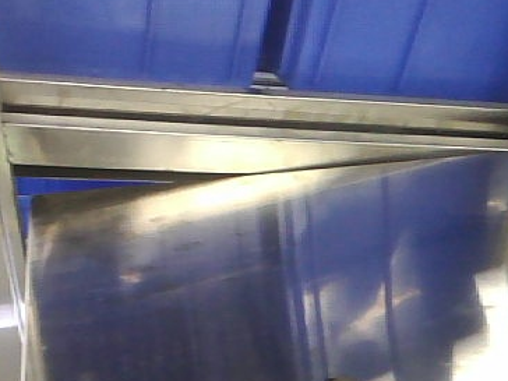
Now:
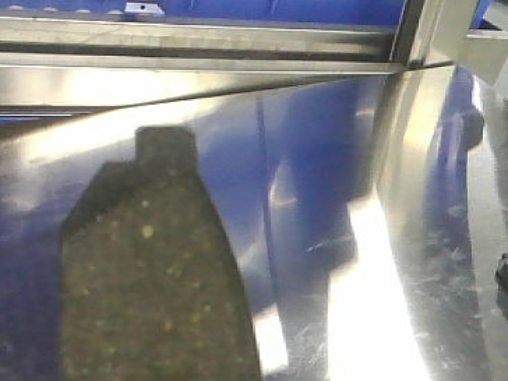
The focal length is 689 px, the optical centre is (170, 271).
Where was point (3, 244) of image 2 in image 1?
[119, 294]
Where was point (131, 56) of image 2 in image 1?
[255, 126]
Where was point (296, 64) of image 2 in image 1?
[425, 139]
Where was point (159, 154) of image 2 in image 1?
moved
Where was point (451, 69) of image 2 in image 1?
out of view
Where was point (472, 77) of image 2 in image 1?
out of view
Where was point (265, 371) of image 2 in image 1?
out of view
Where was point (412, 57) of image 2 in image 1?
out of view
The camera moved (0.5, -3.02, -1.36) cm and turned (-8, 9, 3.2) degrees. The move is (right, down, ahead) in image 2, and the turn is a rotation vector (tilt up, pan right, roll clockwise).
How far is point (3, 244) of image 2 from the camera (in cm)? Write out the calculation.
Match in image 1: (119, 294)
Lens distortion: small
Without the rotation = (119, 294) rotated by (8, -9, -3.2) degrees = (6, 203)
Shift in y = 203 - 244 = -41 px
Pixels from centre = 203 - 271 = -68 px
Depth = (focal length * move down - pixels from centre * move ahead) / shift = (689 * (-3.02) - (-68) * (-1.36)) / (-41) = (-2080.78 - 92.48) / (-41) = -2173.26 / (-41) = 53.0 cm
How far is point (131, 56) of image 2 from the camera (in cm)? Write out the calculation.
Match in image 1: (255, 126)
Lens distortion: small
Without the rotation = (255, 126) rotated by (8, -9, -3.2) degrees = (136, 21)
Shift in y = 21 - 56 = -35 px
Pixels from centre = 21 - 271 = -250 px
Depth = (focal length * move down - pixels from centre * move ahead) / shift = (689 * (-3.02) - (-250) * (-1.36)) / (-35) = (-2080.78 - 340) / (-35) = -2420.78 / (-35) = 69.2 cm
